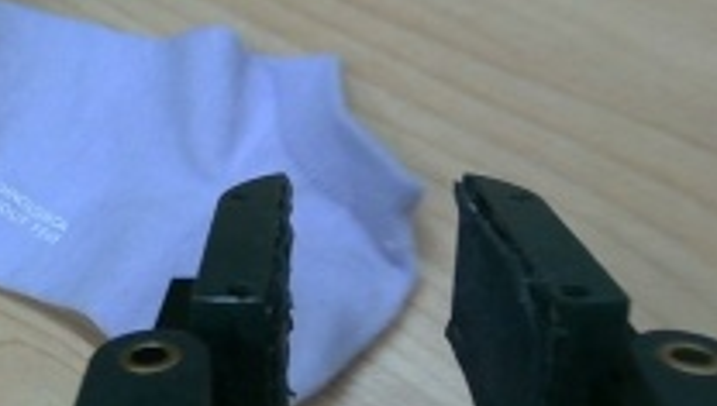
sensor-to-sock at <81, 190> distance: 18.1 centimeters
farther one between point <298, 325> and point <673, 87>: point <673, 87>
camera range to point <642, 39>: 19.4 centimeters
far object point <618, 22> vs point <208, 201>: point <618, 22>
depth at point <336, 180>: 16.8 centimeters
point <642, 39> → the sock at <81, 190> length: 14.6 centimeters
